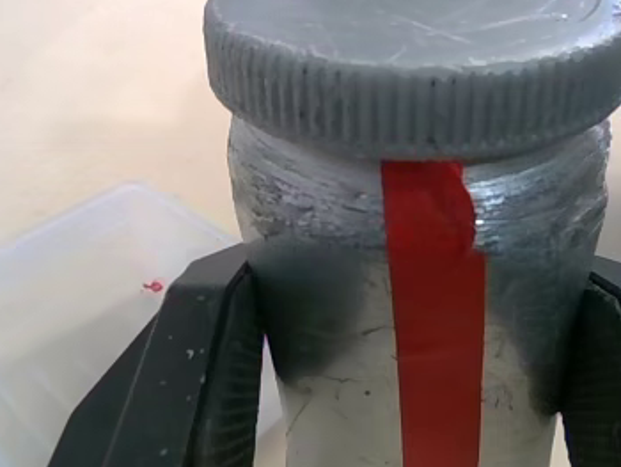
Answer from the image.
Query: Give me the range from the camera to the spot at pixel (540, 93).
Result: 0.061 m.
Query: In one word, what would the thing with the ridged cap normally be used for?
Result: Storage
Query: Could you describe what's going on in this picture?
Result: Two dark gripper fingers are on either side of a scuffed, silvery grey container with a ridged cap and a red stripe down its front. Behind it, a translucent whitish plastic tray or box rests on a pale beige surface. A tiny red scrap is also visible on the left.
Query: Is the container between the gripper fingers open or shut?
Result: It is shut, with its cap on.
